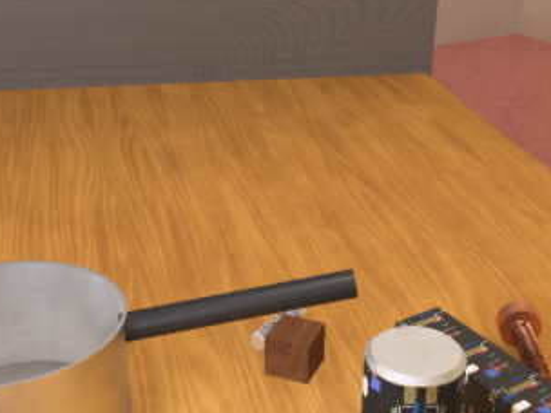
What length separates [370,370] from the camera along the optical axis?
1.829 ft

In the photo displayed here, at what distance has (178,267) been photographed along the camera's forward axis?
921 mm

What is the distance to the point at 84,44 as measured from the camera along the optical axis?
1.430m

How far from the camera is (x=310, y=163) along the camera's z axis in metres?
1.178

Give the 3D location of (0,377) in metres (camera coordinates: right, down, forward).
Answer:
(-0.218, 0.137, 0.745)

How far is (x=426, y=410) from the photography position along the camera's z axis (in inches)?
21.51

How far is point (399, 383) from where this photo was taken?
1.776 ft

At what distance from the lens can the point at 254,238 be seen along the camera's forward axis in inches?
38.60

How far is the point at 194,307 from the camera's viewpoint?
2.146 feet

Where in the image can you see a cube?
(294, 348)

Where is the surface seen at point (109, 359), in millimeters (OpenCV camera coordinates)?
(-113, 106, 632)
